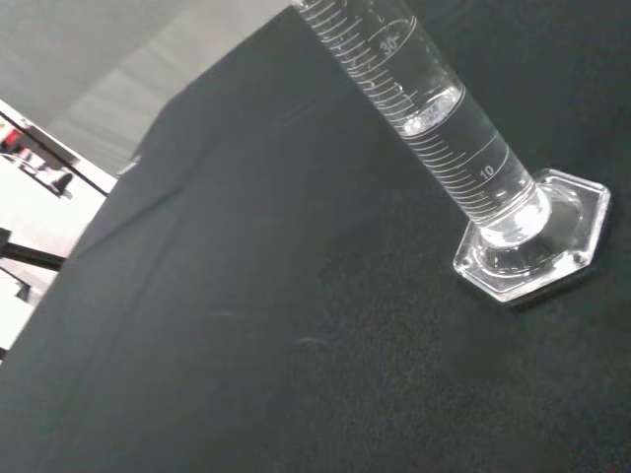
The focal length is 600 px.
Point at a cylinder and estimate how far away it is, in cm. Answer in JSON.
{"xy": [376, 38], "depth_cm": 17.7}
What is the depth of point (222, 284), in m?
0.397
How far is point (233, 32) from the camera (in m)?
1.875
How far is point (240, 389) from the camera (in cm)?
30.4
